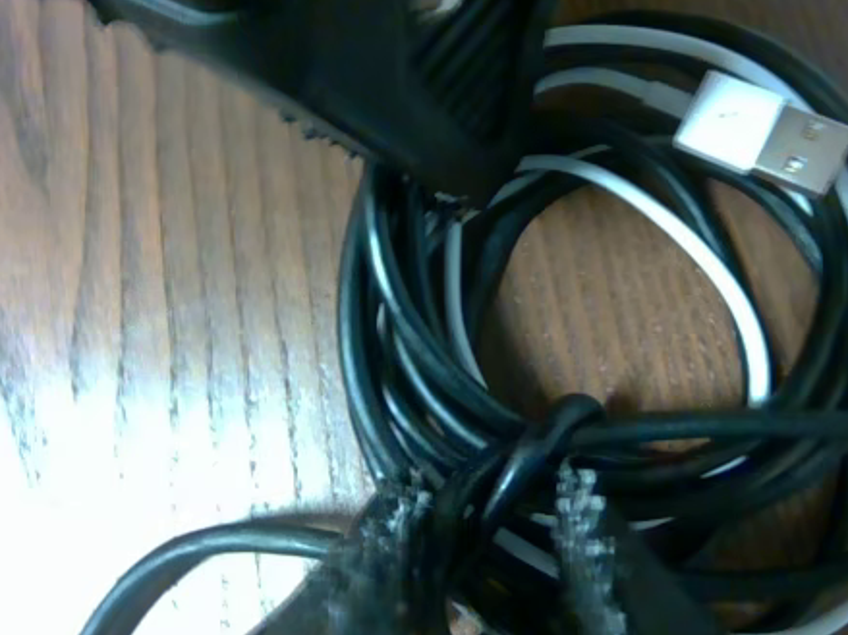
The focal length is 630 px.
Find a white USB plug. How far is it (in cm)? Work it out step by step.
Pixel: (746, 130)
Edge pixels: (692, 106), (840, 167)
Size in the image = sqrt((840 - 692)^2 + (167 - 106)^2) = 160 px
Physical size ≈ 2.6 cm
Distance from the camera = focal length * physical size / size in the image = 630 * 2.6 / 160 = 10.2 cm
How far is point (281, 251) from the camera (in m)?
0.130
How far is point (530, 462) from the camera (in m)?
0.097
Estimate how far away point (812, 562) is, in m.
0.113
